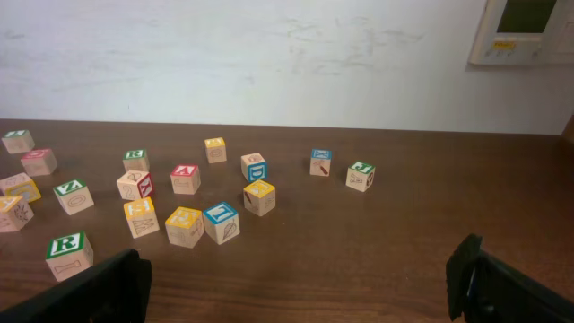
**Question:** What's the camera depth reading for the spot at pixel [200, 36]?
**Answer:** 0.553 m

**Question:** Is distance camera to the spot at pixel [328, 126] smaller than 0.4 m?
**Answer:** No

**Question:** How far back from the lens is the spot at pixel [529, 59]?
**Answer:** 0.558 m

**Question:** Along the viewing direction, how far away is the spot at pixel [63, 141]?
**Answer:** 0.556 m

**Question:** How far is the spot at pixel [200, 36] to the spot at pixel [328, 126]?
**Answer:** 0.316 m

**Question:** Where along the depth axis is the spot at pixel [176, 136], counting from the camera?
**Answer:** 0.581 m

**Question:** How much distance separates the camera from the spot at pixel [108, 103]?
**Answer:** 0.624 m

**Question:** Compute the depth of the spot at pixel [24, 125] in camera coordinates.
**Answer:** 0.622 m

